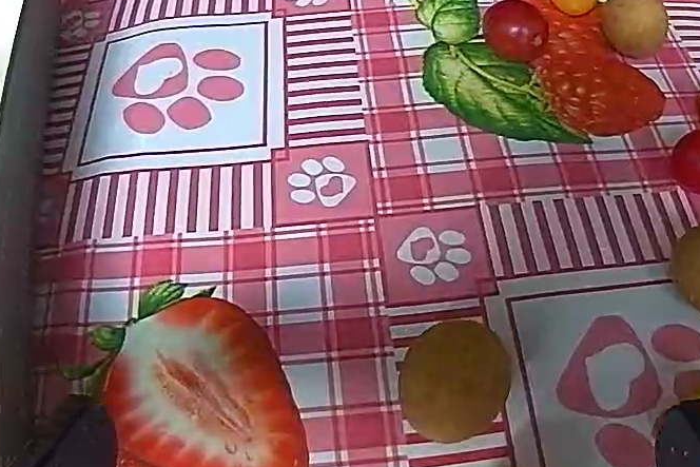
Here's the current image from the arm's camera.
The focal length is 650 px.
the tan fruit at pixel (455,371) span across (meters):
0.025
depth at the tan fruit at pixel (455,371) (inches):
5.5
